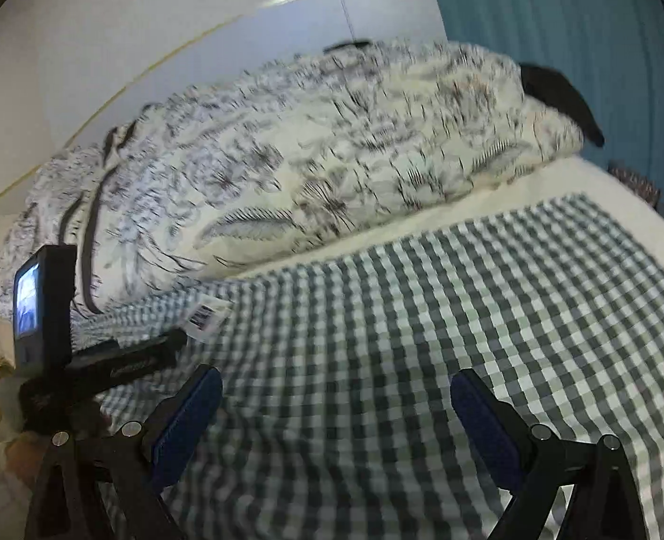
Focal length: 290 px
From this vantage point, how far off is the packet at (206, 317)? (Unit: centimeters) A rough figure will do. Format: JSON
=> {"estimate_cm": 33}
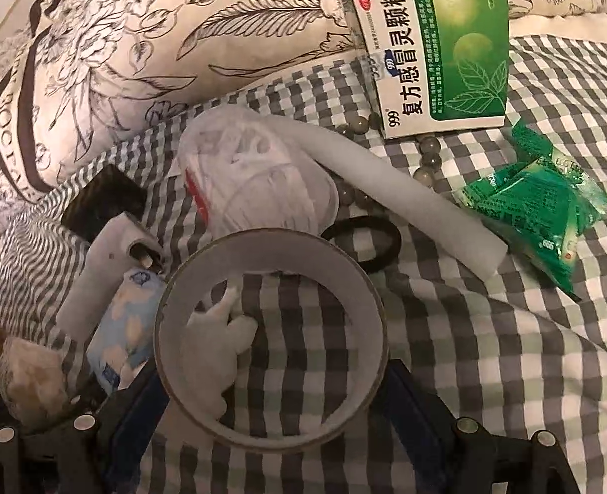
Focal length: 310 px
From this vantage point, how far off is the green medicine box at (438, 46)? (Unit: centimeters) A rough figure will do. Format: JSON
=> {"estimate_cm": 11}
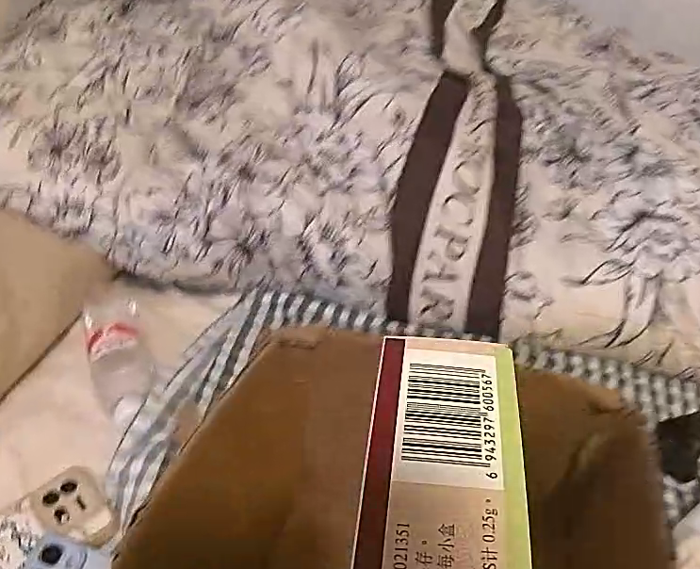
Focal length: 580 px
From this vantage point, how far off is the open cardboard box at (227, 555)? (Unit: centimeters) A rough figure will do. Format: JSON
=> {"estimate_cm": 29}
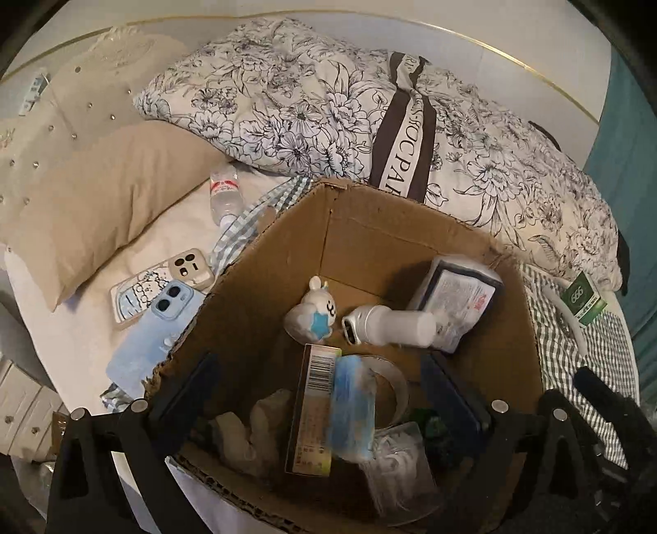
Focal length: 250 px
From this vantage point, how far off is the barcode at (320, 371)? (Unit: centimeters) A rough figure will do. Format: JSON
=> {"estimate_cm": 18}
